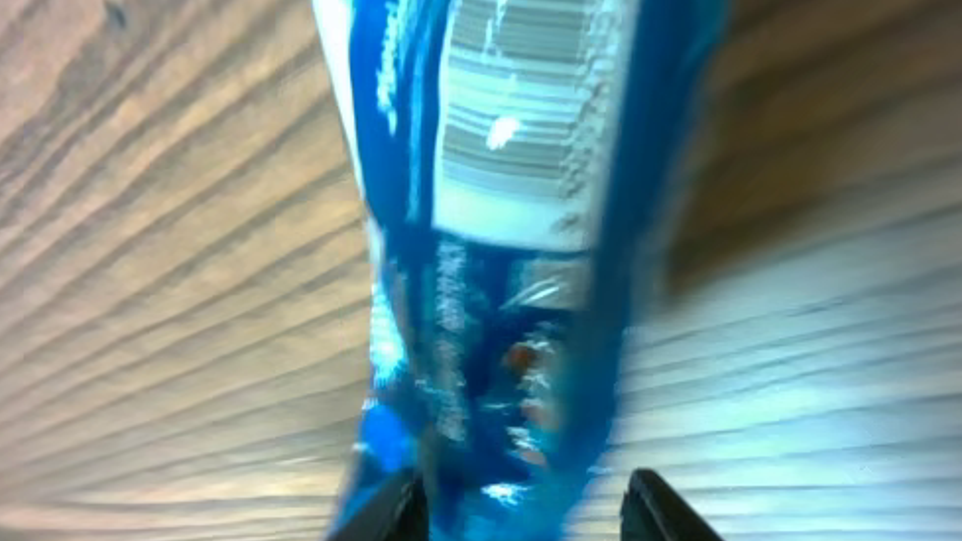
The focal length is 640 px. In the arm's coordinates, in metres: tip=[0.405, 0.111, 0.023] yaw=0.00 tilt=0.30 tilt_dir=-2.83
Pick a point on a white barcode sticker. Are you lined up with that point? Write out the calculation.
White barcode sticker: at (541, 14)
Going straight down, the gripper lands at: (543, 439)
Offset right in the image ≈ -0.003 m
Offset up in the image ≈ 0.065 m
Image right, in the arm's axes = (cos(yaw), sin(yaw)) = (cos(0.00), sin(0.00)) = (1.000, 0.000)
Image up, in the arm's axes = (-sin(yaw), cos(yaw)) = (0.000, 1.000)
Move = offset right × image right + offset up × image up = -0.003 × (1.000, 0.000) + 0.065 × (0.000, 1.000) = (-0.003, 0.065) m
Target = tip + move = (0.405, 0.111) + (-0.003, 0.065) = (0.402, 0.176) m
Length of the move = √((-0.003)² + 0.065²) = 0.065 m
Lined up (within 0.02 m)? 0.065 ≥ 0.02, so no
